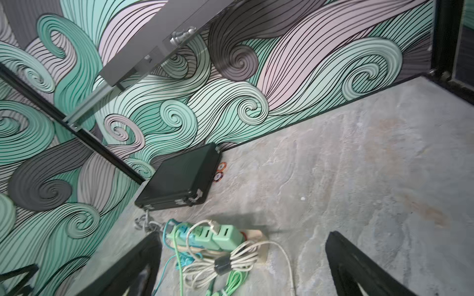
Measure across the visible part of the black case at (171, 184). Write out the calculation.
Real size ≈ 30.9 cm
Edges: (136, 198), (216, 169)
Apparent size = √((216 - 136)² + (198 - 169)²) = 85 px
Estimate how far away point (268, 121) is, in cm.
60.0
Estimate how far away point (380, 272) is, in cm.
6.4
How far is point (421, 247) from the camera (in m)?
0.22
